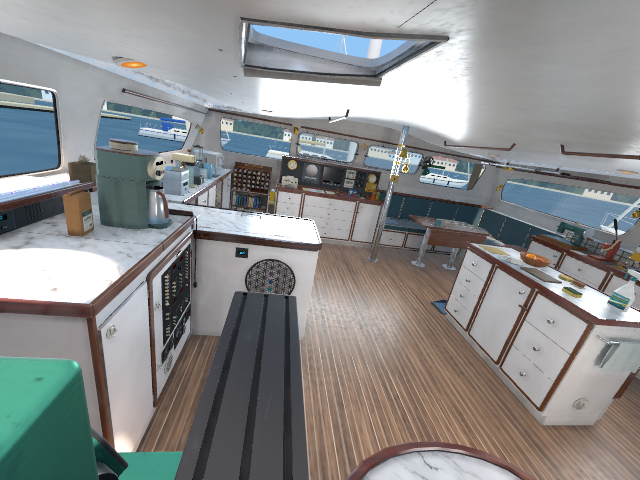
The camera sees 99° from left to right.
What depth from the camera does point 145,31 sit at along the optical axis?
0.841m

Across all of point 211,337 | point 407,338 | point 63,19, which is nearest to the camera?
point 63,19

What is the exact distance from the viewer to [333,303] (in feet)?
9.783

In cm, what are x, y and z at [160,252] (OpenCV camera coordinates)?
(-79.0, 6.2, 135.9)

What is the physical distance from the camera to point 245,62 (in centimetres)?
110.5

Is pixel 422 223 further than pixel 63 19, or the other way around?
pixel 422 223

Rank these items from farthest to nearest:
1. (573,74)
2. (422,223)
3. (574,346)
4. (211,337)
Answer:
(422,223) > (211,337) > (574,346) > (573,74)

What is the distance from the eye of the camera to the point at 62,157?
188.3 cm

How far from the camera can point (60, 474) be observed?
3.69 inches

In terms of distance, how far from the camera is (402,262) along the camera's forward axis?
448.7 cm

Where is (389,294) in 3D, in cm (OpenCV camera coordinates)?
(85.8, 67.3, 338.7)

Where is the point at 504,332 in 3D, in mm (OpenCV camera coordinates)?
(1520, 762, 2260)

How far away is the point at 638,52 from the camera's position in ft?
2.584

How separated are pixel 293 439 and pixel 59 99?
2.222 meters

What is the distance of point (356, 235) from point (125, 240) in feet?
12.064

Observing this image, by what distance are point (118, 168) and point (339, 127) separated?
365.1cm

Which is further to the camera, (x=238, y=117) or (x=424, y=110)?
(x=238, y=117)

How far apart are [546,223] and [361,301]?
350.4 centimetres

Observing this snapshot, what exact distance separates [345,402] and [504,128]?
8.412 ft

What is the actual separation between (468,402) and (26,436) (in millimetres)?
2550

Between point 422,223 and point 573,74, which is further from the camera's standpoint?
point 422,223

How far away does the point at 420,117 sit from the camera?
2.795 m

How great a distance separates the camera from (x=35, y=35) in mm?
1064
